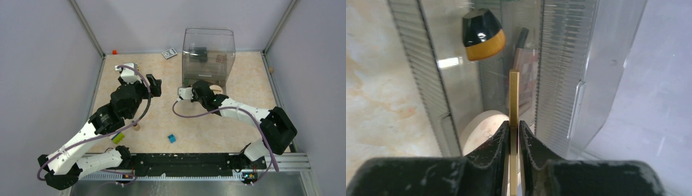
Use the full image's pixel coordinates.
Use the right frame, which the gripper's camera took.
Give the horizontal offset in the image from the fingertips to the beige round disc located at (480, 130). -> 4.2 cm left, roughly.
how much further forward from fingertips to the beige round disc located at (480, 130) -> Estimated 2.7 cm.
